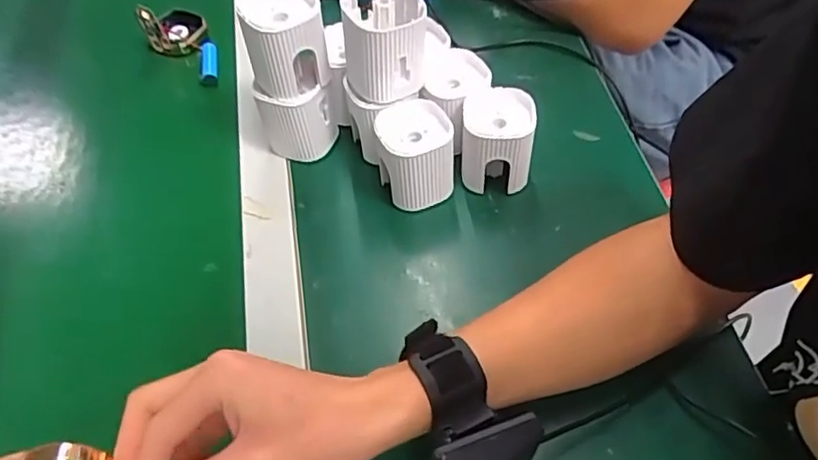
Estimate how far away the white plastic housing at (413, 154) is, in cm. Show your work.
Edge pixels: (413, 96), (413, 212)
Physical size: about 9.0 cm
Size in the image = 212 - 96 = 116 px
Focal length: about 610 px
Distance from the camera = focal length * physical size / size in the image = 610 * 9.0 / 116 = 47.3 cm
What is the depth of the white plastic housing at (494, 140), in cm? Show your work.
Edge pixels: (508, 87), (508, 194)
Physical size: about 8.5 cm
Size in the image = 194 - 87 = 107 px
Distance from the camera = focal length * physical size / size in the image = 610 * 8.5 / 107 = 48.5 cm
